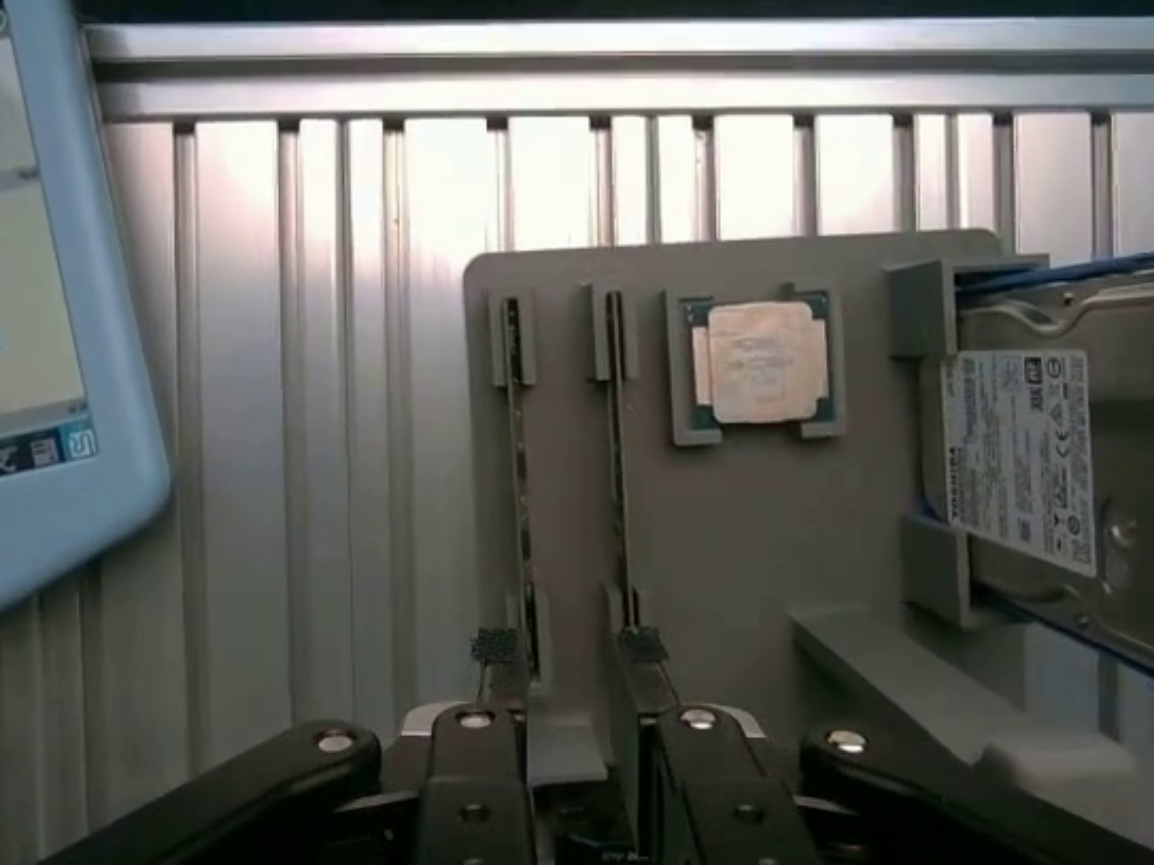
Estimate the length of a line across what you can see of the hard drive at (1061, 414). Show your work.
True size ≈ 10.0 cm
Opposite edges: (1061, 285), (1061, 628)
Apparent size = 628 - 285 = 343 px
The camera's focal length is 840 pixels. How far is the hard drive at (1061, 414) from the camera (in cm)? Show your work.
Depth = focal length · true size / apparent size = 840 · 10.0 / 343 = 24.5 cm
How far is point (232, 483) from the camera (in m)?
0.32
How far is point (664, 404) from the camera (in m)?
0.31
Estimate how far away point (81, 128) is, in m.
0.29
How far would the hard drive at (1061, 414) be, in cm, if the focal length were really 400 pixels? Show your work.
Depth = focal length · true size / apparent size = 400 · 10.0 / 343 = 11.7 cm
